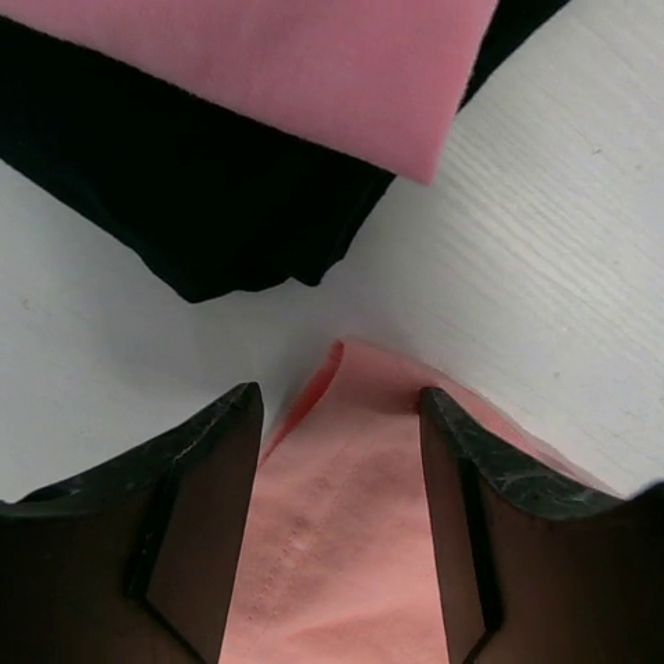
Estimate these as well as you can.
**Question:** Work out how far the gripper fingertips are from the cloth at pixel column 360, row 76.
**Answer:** 3 in

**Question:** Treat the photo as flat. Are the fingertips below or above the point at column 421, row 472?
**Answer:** above

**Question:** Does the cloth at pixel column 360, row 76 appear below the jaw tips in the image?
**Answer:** no

